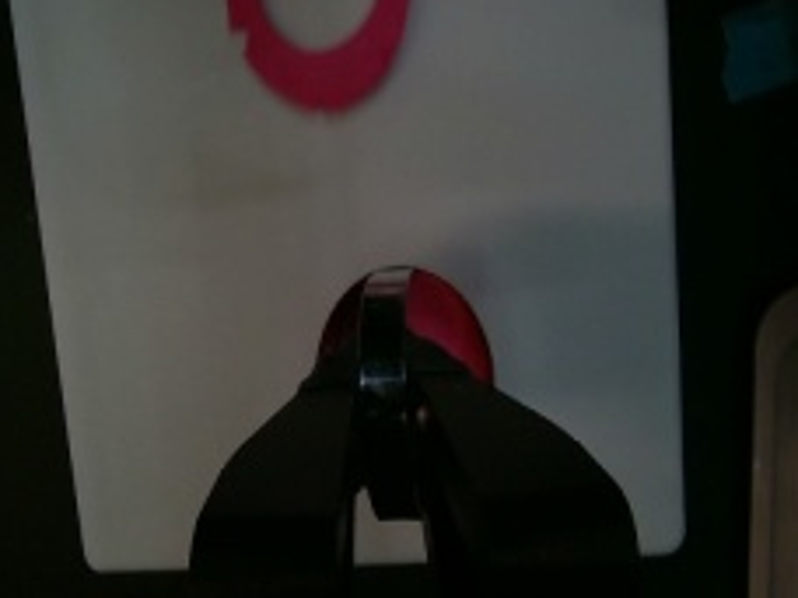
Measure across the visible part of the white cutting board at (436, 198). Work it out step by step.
Real size ~ 25.5 cm
Edge pixels: (40, 212), (670, 191)
Size in pixels = sqrt((670 - 40)**2 + (212 - 191)**2) = 630 px
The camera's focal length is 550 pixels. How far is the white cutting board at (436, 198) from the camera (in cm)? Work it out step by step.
Depth = focal length * real size / size in pixels = 550 * 25.5 / 630 = 22.3 cm
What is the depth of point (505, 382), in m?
0.210
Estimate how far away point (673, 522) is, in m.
0.203
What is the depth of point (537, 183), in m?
0.201
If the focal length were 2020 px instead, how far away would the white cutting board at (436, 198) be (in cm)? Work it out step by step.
Depth = focal length * real size / size in pixels = 2020 * 25.5 / 630 = 81.8 cm
